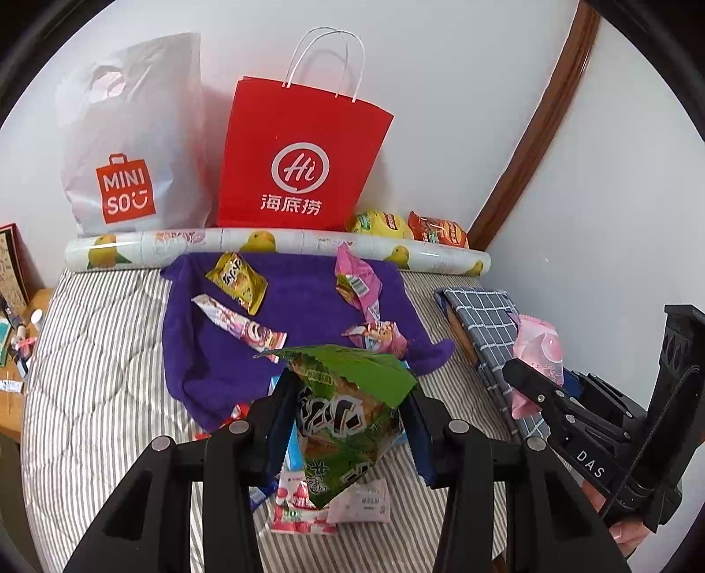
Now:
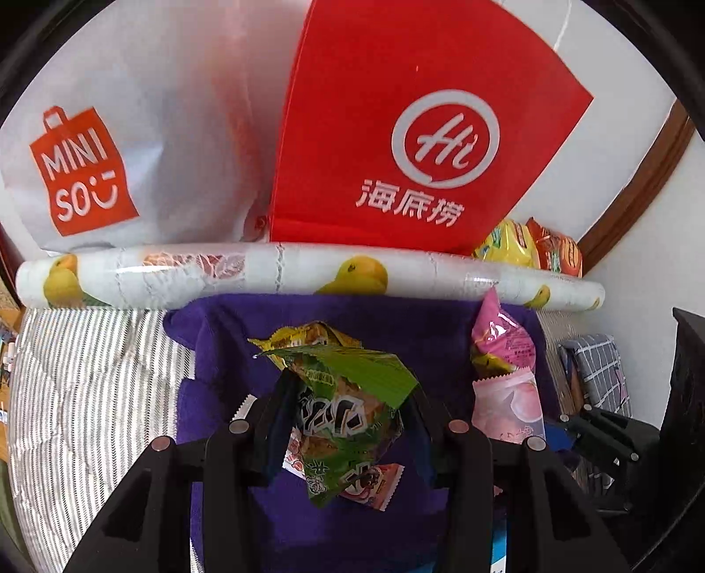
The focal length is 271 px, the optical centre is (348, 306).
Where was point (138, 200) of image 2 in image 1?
[157, 205]
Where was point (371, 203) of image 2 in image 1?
[268, 206]
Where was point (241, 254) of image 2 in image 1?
[203, 231]
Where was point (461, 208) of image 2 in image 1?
[320, 203]
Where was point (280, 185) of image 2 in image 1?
[222, 200]
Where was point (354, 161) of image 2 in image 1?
[256, 185]
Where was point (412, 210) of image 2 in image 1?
[291, 207]
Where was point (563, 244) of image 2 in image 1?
[443, 227]
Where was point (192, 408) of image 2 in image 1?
[177, 294]
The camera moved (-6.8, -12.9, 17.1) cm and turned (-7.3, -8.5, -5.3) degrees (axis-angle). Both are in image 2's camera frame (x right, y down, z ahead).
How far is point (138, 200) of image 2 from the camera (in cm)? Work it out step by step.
In image 1: (157, 205)
Lens distortion: too large to triangulate
Depth by eye ≈ 12.4 cm
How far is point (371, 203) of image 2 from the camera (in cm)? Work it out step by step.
In image 1: (268, 206)
Lens distortion: too large to triangulate
Depth by eye ≈ 20.7 cm
